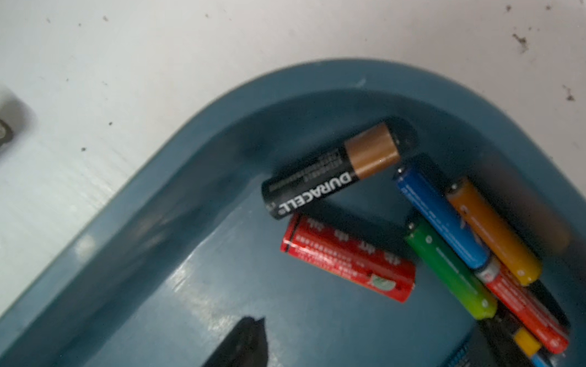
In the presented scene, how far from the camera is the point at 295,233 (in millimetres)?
134

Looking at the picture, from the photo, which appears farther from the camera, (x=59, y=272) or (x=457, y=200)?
(x=457, y=200)

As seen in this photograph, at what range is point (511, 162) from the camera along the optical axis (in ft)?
0.222

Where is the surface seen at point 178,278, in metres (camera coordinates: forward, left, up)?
(0.154, 0.040, -0.032)

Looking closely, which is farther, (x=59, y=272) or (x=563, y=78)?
(x=563, y=78)

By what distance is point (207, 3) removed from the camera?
12.7cm

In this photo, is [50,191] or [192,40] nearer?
[192,40]

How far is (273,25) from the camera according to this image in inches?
4.95

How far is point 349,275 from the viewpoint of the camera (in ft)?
0.442

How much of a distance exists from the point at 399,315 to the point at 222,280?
6.8 centimetres

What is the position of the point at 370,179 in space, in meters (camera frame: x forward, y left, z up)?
(0.134, -0.029, 0.002)

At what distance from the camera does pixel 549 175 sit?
0.066m

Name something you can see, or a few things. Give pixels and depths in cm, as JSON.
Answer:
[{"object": "dark teal storage box", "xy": [150, 314], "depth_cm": 15.9}, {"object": "black Duracell", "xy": [339, 170], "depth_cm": 12.6}]

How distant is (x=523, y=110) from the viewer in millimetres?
121

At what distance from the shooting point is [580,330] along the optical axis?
13.1 centimetres

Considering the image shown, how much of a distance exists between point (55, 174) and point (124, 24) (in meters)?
0.056

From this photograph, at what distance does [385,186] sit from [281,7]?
7.0cm

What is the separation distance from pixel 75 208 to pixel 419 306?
13.1cm
